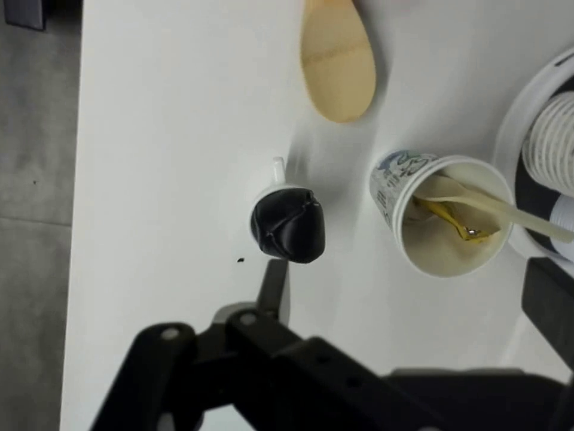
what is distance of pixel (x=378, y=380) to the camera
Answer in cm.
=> 8.5cm.
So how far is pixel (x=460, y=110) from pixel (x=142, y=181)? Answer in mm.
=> 295mm.
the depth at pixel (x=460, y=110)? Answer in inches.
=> 15.7in.
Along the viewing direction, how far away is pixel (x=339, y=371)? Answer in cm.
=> 8.8cm.
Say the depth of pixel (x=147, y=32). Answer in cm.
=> 35.5cm.
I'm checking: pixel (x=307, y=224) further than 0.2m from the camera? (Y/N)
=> Y.
